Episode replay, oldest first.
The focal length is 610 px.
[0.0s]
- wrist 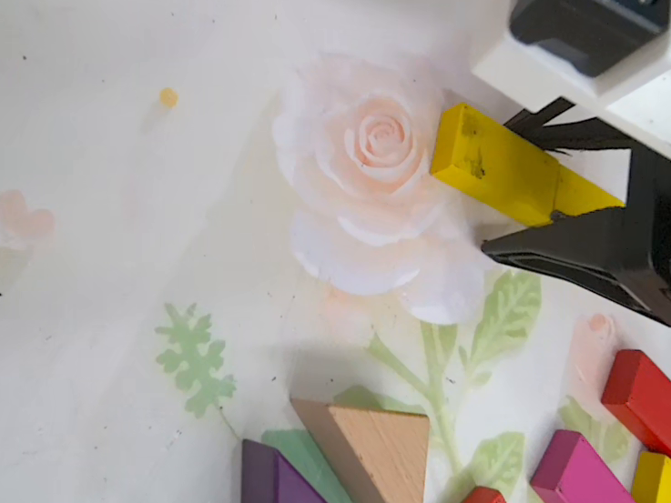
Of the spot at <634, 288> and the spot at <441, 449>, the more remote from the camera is the spot at <441, 449>.
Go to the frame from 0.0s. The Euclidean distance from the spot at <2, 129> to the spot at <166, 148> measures 5 cm.
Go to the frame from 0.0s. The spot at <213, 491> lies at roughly 21 cm from the camera.
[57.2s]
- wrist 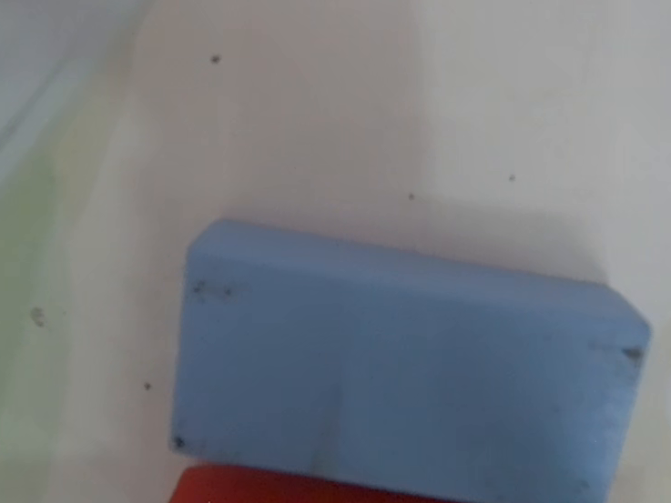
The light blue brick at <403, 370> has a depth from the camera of 8 cm.
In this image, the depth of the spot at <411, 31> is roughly 8 cm.
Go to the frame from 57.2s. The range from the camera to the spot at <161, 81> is 9 cm.
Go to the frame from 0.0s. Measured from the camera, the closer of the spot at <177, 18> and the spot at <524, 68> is the spot at <524, 68>.
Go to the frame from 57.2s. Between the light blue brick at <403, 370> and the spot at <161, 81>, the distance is 5 cm.
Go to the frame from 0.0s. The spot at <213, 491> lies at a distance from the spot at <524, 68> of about 16 cm.
